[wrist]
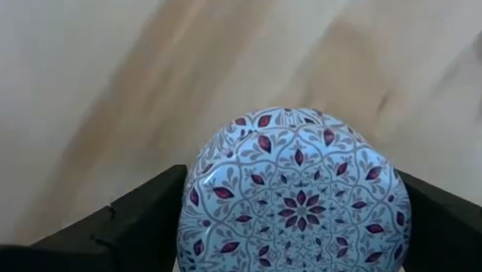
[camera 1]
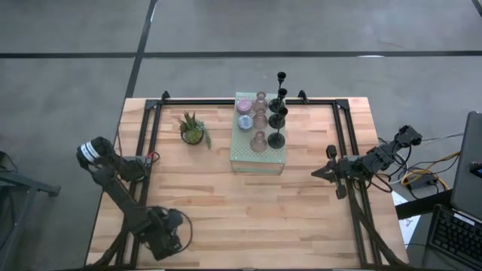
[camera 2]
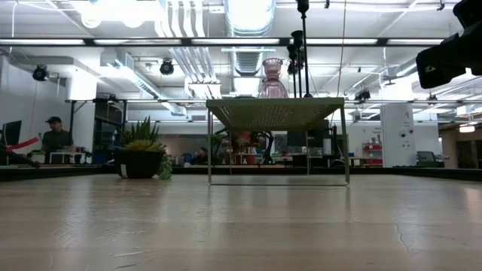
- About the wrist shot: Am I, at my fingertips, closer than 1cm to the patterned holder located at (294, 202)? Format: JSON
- {"estimate": false}
